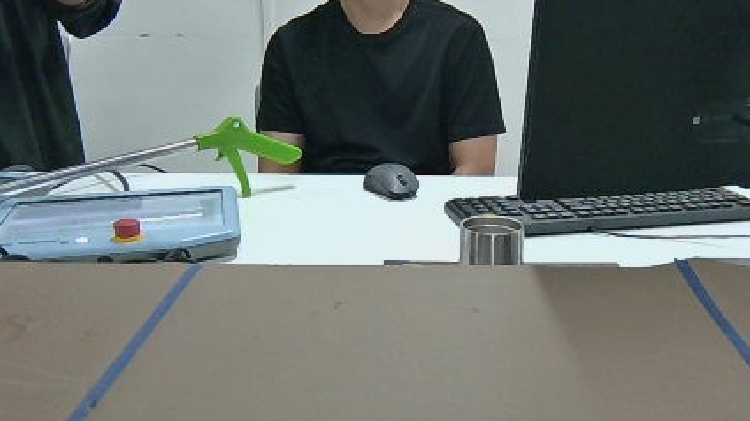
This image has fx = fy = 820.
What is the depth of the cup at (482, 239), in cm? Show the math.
Physical size: about 5.4 cm
Opposite edges: (460, 239), (522, 239)
Size in pixels = 522 - 460 = 62 px
Distance = focal length * physical size / size in pixels = 820 * 5.4 / 62 = 71.4 cm
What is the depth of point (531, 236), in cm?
107.4
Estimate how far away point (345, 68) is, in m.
1.532
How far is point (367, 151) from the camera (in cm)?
153.0
